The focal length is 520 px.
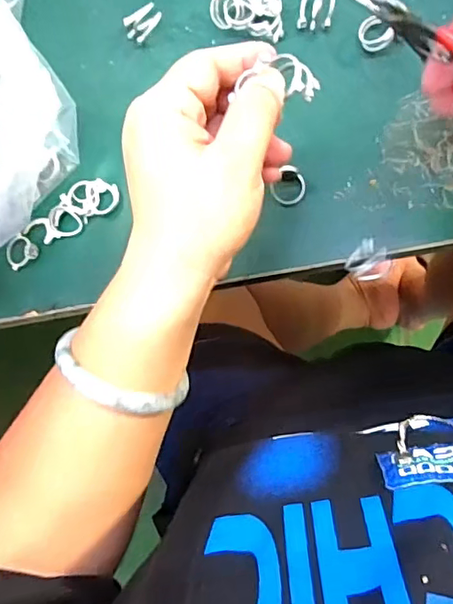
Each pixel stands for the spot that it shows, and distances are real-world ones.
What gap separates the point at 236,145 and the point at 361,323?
638 mm

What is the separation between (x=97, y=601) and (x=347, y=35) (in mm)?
358

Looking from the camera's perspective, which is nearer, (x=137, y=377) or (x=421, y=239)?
(x=137, y=377)

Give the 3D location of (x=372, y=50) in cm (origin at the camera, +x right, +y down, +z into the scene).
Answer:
(9.4, -16.1, 33.7)

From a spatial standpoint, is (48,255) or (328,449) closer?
(328,449)

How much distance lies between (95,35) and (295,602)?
38.1 centimetres

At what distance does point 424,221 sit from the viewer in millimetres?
315

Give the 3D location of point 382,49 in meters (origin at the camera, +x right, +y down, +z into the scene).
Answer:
(0.100, -0.160, 0.335)

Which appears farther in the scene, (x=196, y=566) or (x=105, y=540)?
(x=105, y=540)

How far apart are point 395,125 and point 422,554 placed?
255 millimetres

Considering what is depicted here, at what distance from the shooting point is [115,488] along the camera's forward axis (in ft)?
0.861

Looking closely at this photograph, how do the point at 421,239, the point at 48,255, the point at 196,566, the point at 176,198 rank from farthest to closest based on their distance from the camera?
the point at 48,255 → the point at 421,239 → the point at 176,198 → the point at 196,566

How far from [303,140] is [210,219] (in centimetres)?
14.8

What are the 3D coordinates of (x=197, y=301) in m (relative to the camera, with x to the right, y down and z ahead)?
(-0.013, 0.000, 0.245)

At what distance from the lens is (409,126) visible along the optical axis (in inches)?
12.80

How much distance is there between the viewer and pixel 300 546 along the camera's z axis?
7.08 inches

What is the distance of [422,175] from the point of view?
0.318 meters

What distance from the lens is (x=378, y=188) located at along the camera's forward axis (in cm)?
32.2

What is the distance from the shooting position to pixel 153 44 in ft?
1.233

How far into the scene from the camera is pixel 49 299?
35.5cm

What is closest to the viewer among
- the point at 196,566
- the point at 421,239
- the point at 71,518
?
the point at 196,566

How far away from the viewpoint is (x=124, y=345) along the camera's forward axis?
0.787ft

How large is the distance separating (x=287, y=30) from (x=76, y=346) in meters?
0.251
